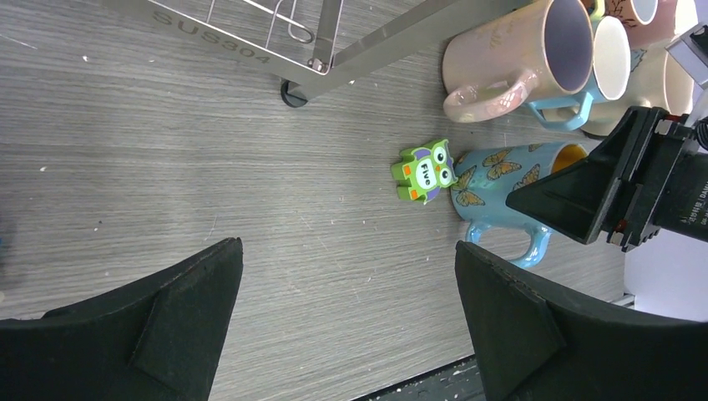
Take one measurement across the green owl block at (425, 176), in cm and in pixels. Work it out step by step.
Real span ~ 5.3 cm
Opposite edges: (417, 148), (432, 199)
Span in the image = sqrt((432 - 417)**2 + (199 - 148)**2) = 53 px
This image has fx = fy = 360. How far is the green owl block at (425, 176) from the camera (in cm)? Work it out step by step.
Depth = focal length * real span / span in the image = 360 * 5.3 / 53 = 36.0 cm
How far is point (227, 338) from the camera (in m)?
0.281
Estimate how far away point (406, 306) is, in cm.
37.9
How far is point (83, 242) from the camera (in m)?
0.228
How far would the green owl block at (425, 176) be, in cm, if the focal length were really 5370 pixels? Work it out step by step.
Depth = focal length * real span / span in the image = 5370 * 5.3 / 53 = 537.0 cm
